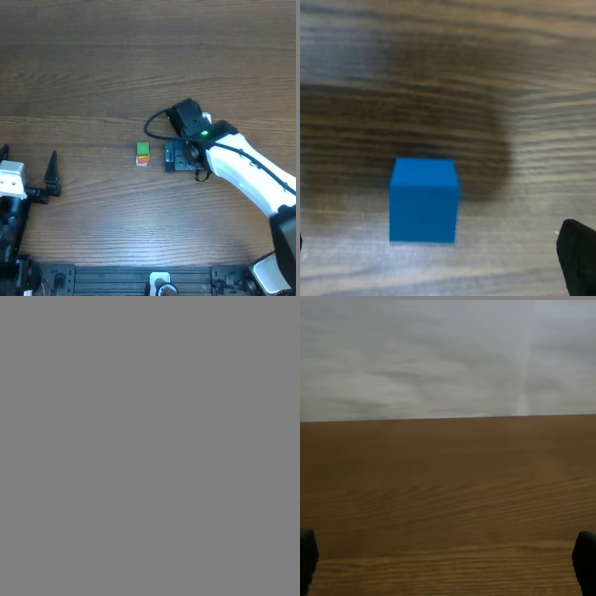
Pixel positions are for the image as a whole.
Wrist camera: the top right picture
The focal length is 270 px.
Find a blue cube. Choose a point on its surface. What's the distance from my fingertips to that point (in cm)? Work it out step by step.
Where the fingertips would meet: at (428, 233), depth: about 9.9 cm
Blue cube: at (424, 200), depth: about 9.8 cm
Ahead = object depth - fingertip depth = 9.8 - 9.9 = -0.1 cm
Right of the fingertips: about -0.2 cm
Down from the fingertips: about -1.3 cm
Total distance = sqrt(ahead^2 + right^2 + down^2) = sqrt((-0.1)^2 + (-0.2)^2 + (-1.3)^2) = 1.3 cm
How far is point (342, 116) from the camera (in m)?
0.115
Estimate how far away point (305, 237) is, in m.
0.133
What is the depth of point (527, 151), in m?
0.121
